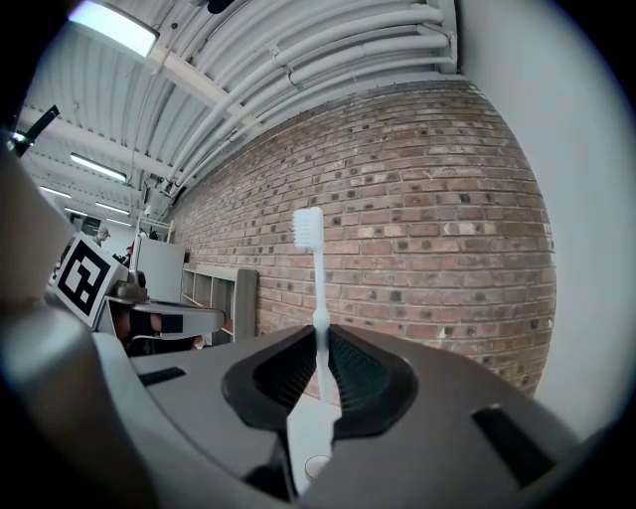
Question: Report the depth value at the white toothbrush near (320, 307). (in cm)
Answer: 10.6 cm

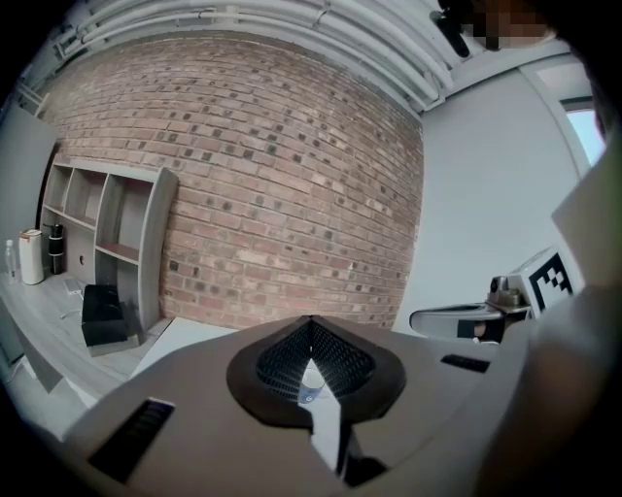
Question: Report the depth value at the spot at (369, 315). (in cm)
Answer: 81.4 cm

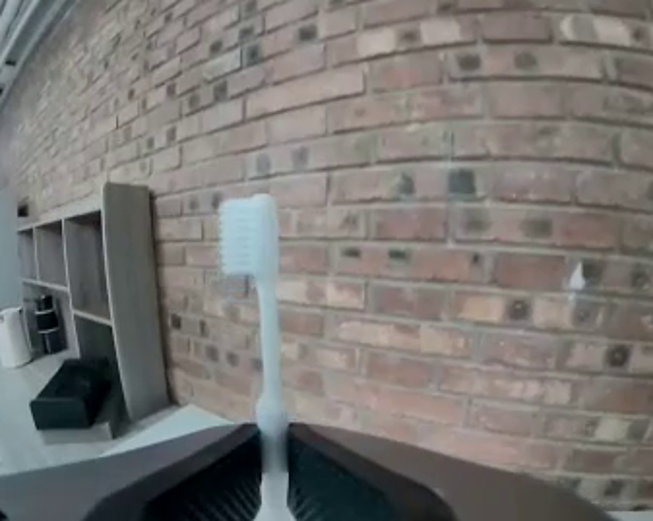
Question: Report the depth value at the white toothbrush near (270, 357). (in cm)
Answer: 10.6 cm

